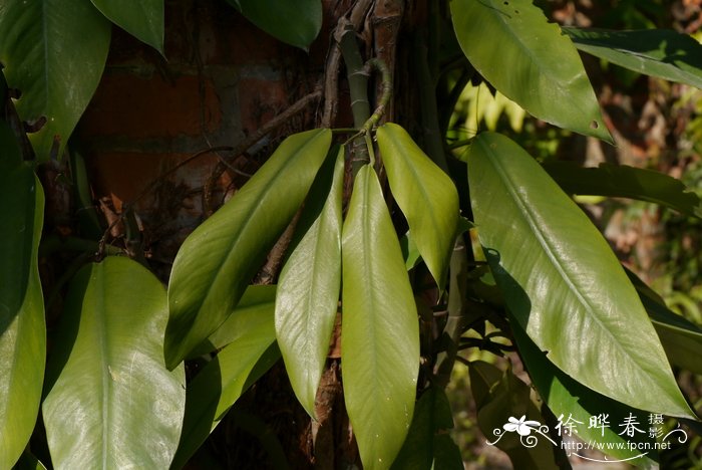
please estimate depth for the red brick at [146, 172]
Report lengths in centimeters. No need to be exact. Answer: About 114 centimeters.
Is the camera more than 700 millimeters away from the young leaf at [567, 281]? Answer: Yes
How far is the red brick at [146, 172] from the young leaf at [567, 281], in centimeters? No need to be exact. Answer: Around 39 centimeters.
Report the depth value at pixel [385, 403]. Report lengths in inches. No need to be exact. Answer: I'd estimate 37 inches.
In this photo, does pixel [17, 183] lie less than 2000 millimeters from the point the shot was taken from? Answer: Yes
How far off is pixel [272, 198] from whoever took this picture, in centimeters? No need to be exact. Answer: Close to 98 centimeters.
